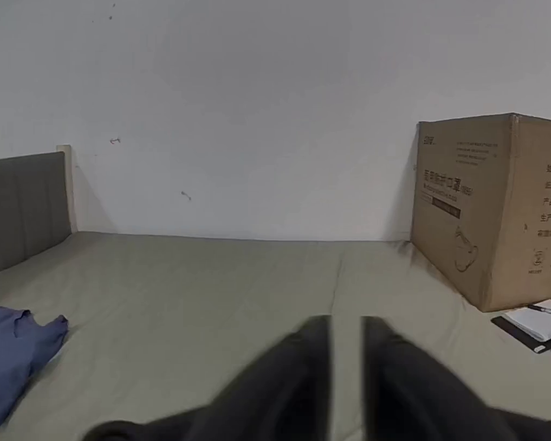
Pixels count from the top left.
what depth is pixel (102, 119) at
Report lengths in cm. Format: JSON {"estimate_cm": 117.9}
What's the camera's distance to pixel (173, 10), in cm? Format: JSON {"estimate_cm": 104.0}
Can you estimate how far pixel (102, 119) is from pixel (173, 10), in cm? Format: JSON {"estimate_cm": 54.1}
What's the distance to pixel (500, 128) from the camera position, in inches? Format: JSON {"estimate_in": 21.6}
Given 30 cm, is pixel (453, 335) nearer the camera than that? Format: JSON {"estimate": false}
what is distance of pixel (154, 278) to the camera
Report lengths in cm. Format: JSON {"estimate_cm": 86.0}
